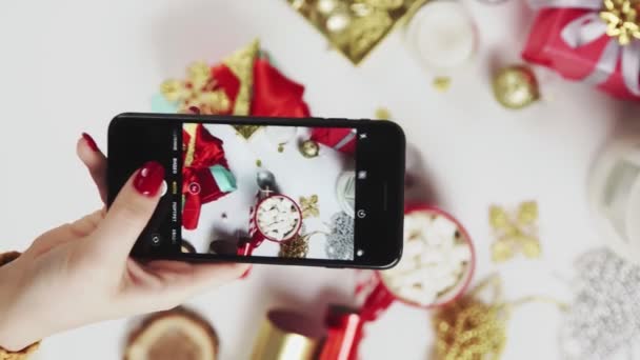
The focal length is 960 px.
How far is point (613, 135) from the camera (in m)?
0.835
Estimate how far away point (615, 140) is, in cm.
83.0
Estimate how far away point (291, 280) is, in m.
0.849
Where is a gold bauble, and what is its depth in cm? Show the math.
Pixel: (516, 86)
Endpoints: (494, 79), (539, 95)
Span in pixels = √((539 − 494)² + (95 − 79)²) = 48 px
Actual span ≈ 4.1 cm
Distance = focal length × actual span ÷ span in pixels = 960 × 4.1 ÷ 48 = 82.0 cm
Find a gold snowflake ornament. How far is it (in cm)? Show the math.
Pixel: (197, 91)
Endpoints: (163, 82), (230, 101)
Span in pixels = √((230 − 163)² + (101 − 82)²) = 70 px
Actual span ≈ 5.8 cm
Distance = focal length × actual span ÷ span in pixels = 960 × 5.8 ÷ 70 = 79.5 cm
